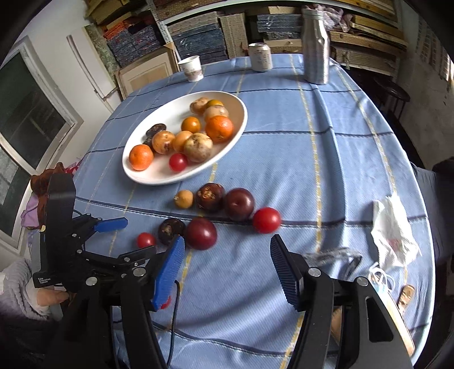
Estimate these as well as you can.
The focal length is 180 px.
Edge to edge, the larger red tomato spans 33 mm.
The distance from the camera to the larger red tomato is 187 mm.
